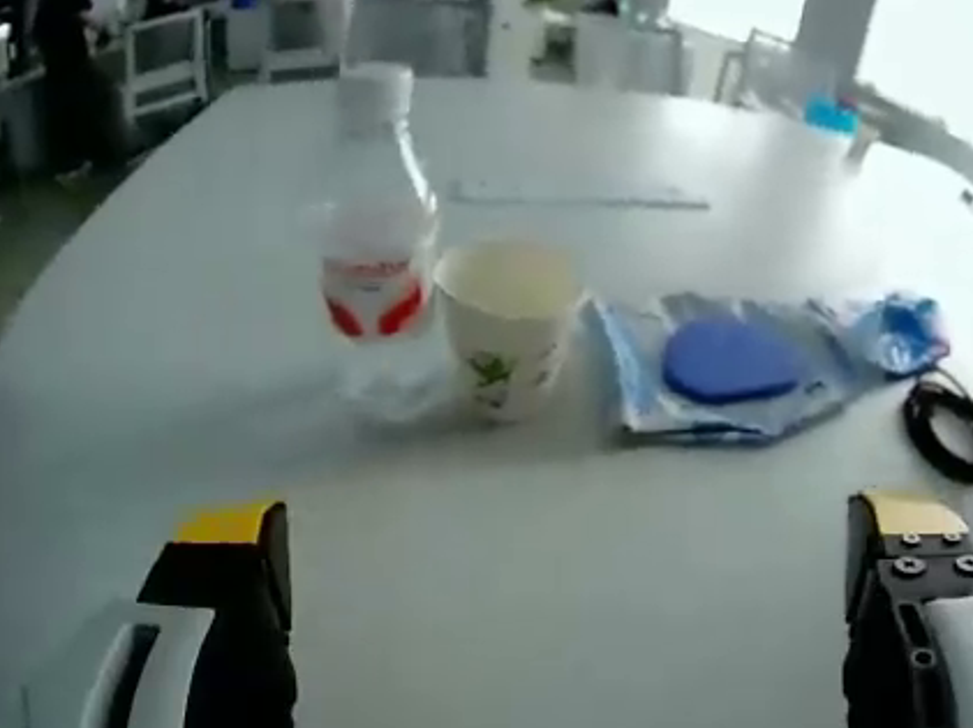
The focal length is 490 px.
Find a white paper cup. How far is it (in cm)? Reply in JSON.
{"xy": [509, 294], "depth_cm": 25.9}
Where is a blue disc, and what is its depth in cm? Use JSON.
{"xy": [724, 361], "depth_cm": 31.3}
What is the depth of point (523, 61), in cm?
321.1
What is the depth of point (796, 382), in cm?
30.8
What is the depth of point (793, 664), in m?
0.159
